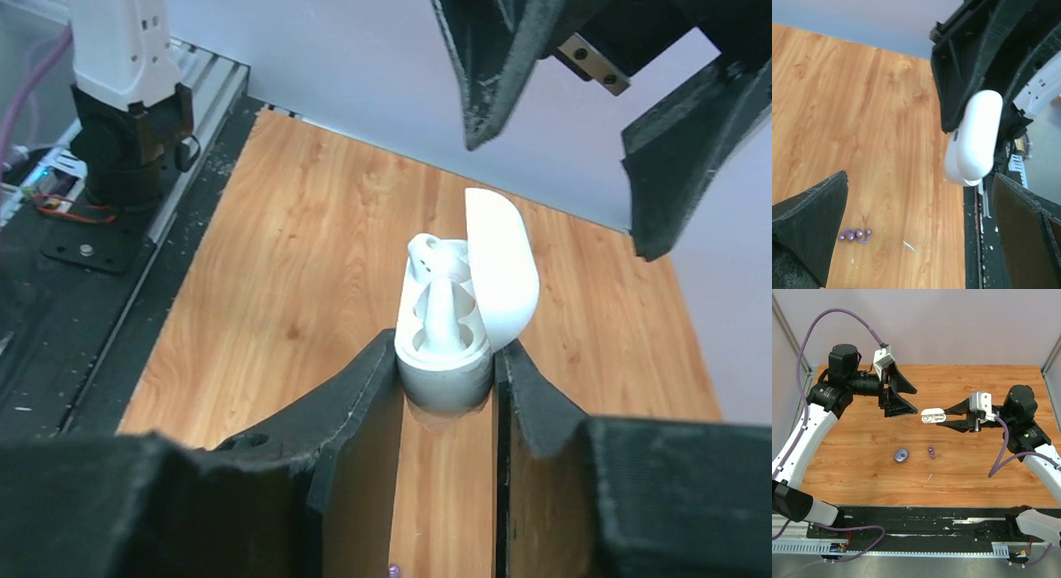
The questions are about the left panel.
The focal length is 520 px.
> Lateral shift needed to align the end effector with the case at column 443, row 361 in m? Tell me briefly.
Looks like 0.002 m right.
